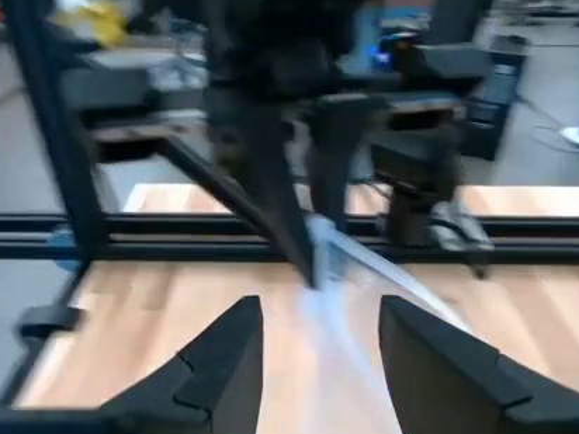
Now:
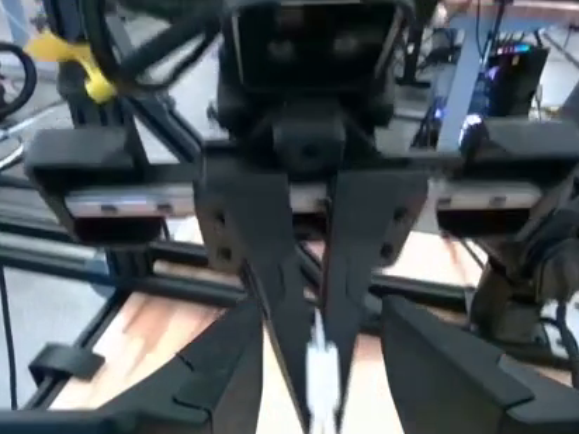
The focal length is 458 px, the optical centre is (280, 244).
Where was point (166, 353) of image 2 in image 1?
[138, 299]
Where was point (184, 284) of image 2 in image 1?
[143, 244]
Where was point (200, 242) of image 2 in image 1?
[149, 208]
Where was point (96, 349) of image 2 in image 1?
[74, 304]
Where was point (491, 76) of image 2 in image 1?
[383, 60]
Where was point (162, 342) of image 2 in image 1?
[132, 294]
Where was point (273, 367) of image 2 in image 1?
[232, 295]
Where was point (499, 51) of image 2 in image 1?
[387, 38]
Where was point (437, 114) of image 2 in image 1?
hidden
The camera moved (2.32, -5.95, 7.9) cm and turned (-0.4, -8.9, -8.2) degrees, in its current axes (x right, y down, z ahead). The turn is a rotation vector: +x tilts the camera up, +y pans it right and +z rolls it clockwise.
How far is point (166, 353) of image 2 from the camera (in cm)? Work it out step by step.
Match in image 1: (138, 299)
Lens distortion: small
With the camera's turn undone = (138, 299) rotated by (0.4, 8.9, 8.2) degrees = (207, 279)
Shift in y = 279 - 353 = -74 px
Pixels from centre = 279 - 244 = 35 px
Depth = (focal length × move down - pixels from centre × move ahead) / shift = (458 × (-5.95) - 35 × 7.9) / (-74) = (-2725.1 - 276.5) / (-74) = -3001.6 / (-74) = 40.6 cm
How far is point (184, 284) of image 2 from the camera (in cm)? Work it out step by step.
Match in image 1: (143, 244)
Lens distortion: small
With the camera's turn undone = (143, 244) rotated by (0.4, 8.9, 8.2) degrees = (219, 227)
Shift in y = 227 - 284 = -57 px
Pixels from centre = 227 - 244 = -17 px
Depth = (focal length × move down - pixels from centre × move ahead) / shift = (458 × (-5.95) - (-17) × 7.9) / (-57) = (-2725.1 - (-134.3)) / (-57) = -2590.8 / (-57) = 45.5 cm
